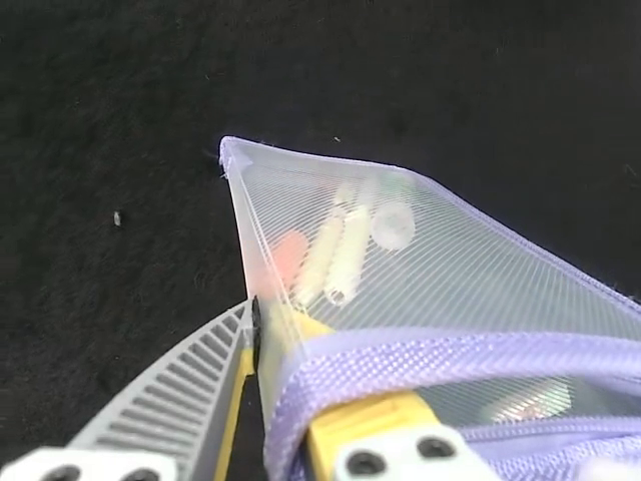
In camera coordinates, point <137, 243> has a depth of 26.2 cm.
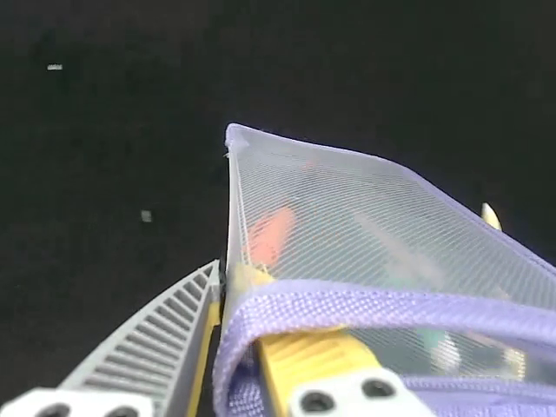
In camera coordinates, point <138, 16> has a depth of 28.1 cm.
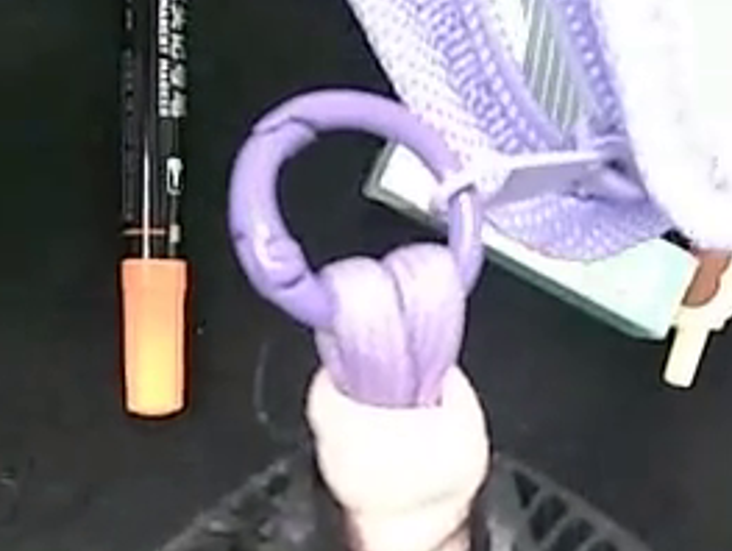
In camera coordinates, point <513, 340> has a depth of 23.5 cm.
